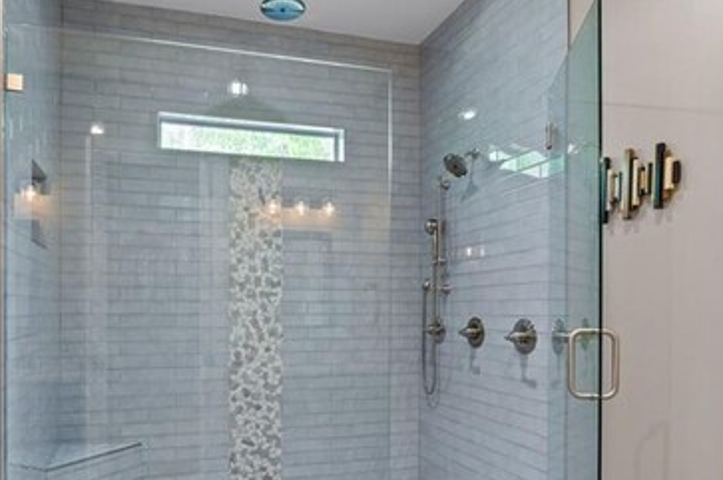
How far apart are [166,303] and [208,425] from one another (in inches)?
22.2

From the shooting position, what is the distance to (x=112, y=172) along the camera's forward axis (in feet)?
8.18

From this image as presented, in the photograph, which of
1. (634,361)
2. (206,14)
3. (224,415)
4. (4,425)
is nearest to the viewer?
(4,425)

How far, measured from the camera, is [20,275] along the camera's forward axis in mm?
1906

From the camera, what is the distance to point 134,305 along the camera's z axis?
8.05 ft

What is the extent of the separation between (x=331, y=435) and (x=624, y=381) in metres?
1.21

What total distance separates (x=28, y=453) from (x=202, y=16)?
2362 mm

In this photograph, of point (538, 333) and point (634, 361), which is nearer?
point (634, 361)

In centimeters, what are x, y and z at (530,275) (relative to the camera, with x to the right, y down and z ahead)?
(72, 17, 270)

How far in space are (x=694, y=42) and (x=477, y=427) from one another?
1.83 meters

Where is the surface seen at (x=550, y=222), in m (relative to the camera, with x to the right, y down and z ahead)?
(0.76, -0.06, 2.58)

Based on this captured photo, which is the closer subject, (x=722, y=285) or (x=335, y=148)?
(x=722, y=285)

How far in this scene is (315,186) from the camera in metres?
2.72

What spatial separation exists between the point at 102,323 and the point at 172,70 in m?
1.12

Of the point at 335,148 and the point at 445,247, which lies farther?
the point at 445,247

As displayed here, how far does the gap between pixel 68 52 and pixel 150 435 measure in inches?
66.8

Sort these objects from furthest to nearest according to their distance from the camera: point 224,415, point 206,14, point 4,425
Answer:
point 206,14, point 224,415, point 4,425

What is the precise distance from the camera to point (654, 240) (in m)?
2.04

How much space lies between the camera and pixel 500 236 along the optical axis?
291cm

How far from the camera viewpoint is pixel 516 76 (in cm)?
289

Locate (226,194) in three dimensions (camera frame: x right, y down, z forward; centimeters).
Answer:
(-59, -19, 258)

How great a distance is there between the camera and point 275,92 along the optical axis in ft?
8.82

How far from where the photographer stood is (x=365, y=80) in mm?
2904
